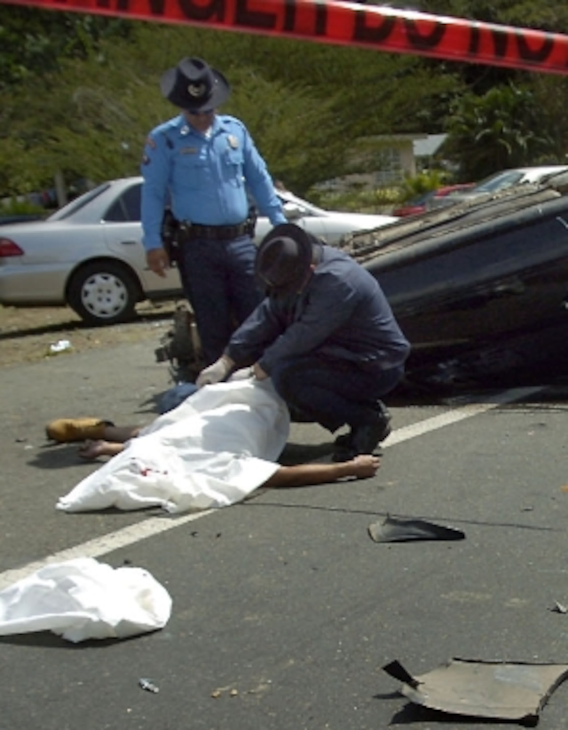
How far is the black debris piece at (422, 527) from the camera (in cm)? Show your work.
Opposite edges: (369, 535), (462, 531)
True size ≈ 36.1 cm
Size in the image = sqrt((462 - 369)^2 + (535 - 531)^2) = 93 px
Focal length ≈ 1360 px
Depth = focal length * true size / size in the image = 1360 * 36.1 / 93 = 527.9 cm
